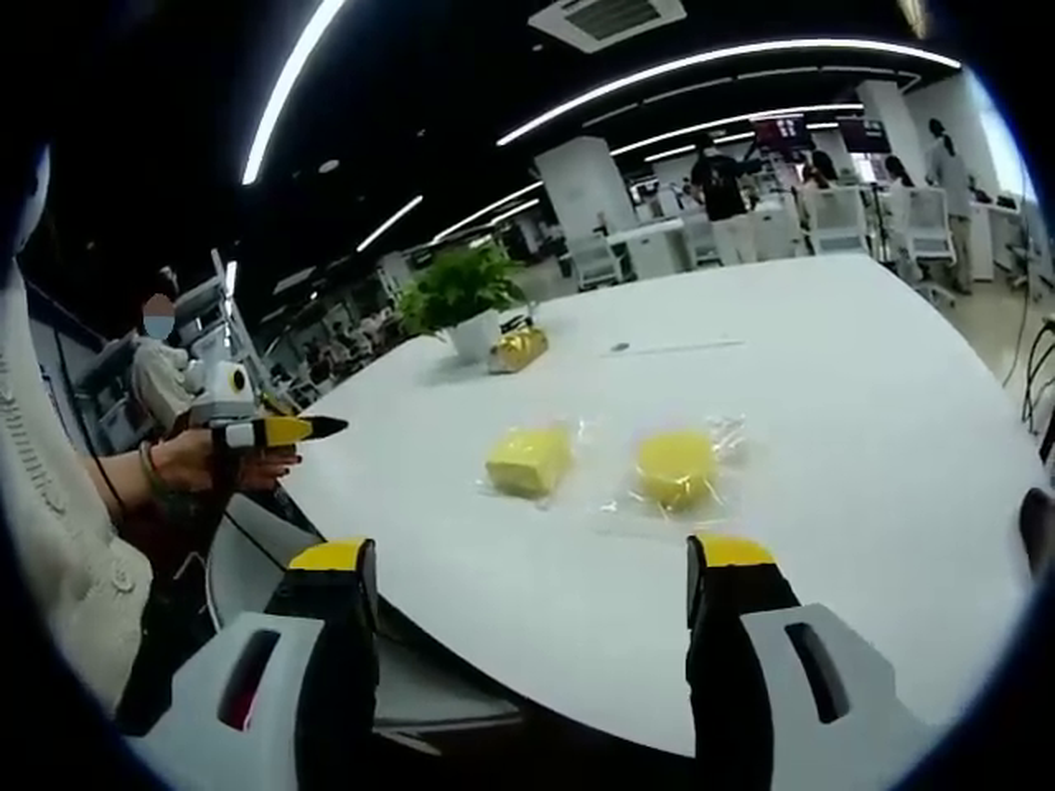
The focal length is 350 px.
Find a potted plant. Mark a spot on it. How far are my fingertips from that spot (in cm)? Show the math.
Where the fingertips would meet: pixel (558, 532), depth ~ 12.8 cm
Potted plant: pixel (459, 295), depth ~ 91.5 cm
Ahead = object depth - fingertip depth = 91.5 - 12.8 = 78.7 cm
Right of the fingertips ~ -20.5 cm
Down from the fingertips ~ -31.5 cm
Total distance = sqrt(ahead**2 + right**2 + down**2) = sqrt(78.7**2 + (-20.5)**2 + (-31.5)**2) = 87.2 cm
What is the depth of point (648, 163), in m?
4.47
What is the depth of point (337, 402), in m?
1.41
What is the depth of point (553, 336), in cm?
95.8
